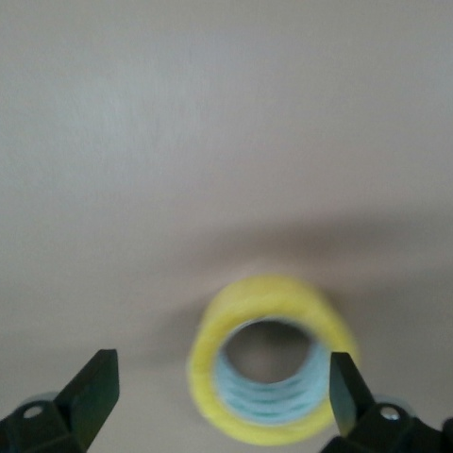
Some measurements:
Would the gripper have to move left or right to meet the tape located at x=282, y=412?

The answer is right.

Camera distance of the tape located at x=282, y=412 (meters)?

Maybe 0.246 metres.

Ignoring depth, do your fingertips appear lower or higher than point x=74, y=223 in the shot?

In the shot, the fingertips appear lower than point x=74, y=223.

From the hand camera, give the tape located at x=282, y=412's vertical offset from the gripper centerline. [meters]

Around 0.075 metres down, I think.

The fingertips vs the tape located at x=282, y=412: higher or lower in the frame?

In the frame, the fingertips appear higher than the tape located at x=282, y=412.

